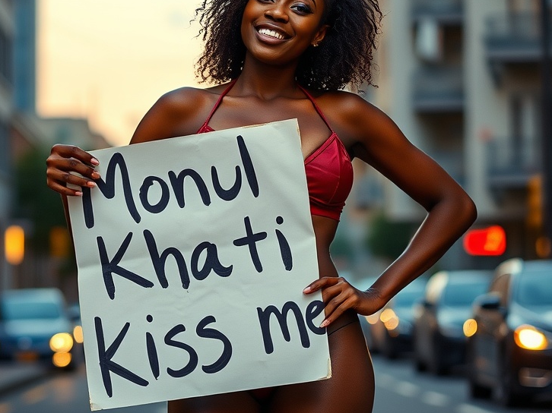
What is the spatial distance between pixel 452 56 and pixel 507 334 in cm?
3835

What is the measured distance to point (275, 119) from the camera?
13.6ft

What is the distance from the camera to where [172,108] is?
162 inches

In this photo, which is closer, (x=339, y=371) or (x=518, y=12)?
(x=339, y=371)

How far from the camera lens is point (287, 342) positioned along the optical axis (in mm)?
3913

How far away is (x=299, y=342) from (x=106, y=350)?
1.70 feet

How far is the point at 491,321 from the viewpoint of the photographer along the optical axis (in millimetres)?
16764

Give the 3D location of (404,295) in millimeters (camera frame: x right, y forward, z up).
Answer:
(2708, 32052, -1877)

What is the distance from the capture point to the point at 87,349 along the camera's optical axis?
402 cm

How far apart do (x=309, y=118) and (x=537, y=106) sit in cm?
4486

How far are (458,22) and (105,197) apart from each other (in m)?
48.5

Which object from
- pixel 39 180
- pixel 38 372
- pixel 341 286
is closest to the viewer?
pixel 341 286

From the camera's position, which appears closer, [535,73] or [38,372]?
[38,372]

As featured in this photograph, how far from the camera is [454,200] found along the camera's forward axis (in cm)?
423

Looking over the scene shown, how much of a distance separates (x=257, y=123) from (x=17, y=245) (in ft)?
124

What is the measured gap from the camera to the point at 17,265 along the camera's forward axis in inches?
2460

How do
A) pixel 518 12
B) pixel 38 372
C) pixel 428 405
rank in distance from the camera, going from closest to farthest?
pixel 428 405 < pixel 38 372 < pixel 518 12

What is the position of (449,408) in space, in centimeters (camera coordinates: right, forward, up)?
(187, 1645, -217)

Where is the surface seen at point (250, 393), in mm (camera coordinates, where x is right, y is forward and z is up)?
(-66, 3950, -486)

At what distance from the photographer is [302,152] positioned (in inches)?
157

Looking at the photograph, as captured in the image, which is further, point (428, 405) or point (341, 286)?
point (428, 405)

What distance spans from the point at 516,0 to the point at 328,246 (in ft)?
147

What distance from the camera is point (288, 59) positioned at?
4.13m
